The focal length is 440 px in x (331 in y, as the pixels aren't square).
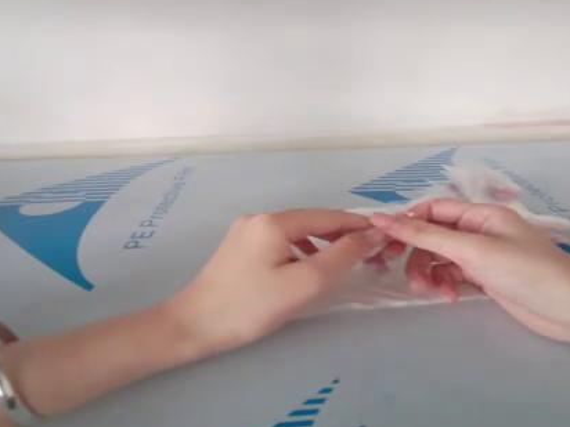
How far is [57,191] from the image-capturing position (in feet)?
1.526

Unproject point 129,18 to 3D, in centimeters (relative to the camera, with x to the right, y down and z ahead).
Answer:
(-19.9, -33.0, 52.5)

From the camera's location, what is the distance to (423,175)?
0.462 metres

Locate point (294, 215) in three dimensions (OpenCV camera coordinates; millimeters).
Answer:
(6, 0, 238)

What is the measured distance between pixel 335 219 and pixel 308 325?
0.073m

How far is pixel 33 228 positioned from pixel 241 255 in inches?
9.82

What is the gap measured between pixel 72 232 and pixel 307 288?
0.792 feet

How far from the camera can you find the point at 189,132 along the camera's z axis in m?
0.605

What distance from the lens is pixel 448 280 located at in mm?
269

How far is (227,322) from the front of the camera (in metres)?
0.214

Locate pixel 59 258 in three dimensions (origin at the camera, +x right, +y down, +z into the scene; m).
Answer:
(-0.159, 0.040, 0.339)

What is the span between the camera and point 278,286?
0.217 metres

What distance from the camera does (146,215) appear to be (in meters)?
0.399

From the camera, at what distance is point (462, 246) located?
0.738ft

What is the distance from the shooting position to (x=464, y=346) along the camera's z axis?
232 mm

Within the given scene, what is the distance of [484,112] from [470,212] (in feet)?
1.419
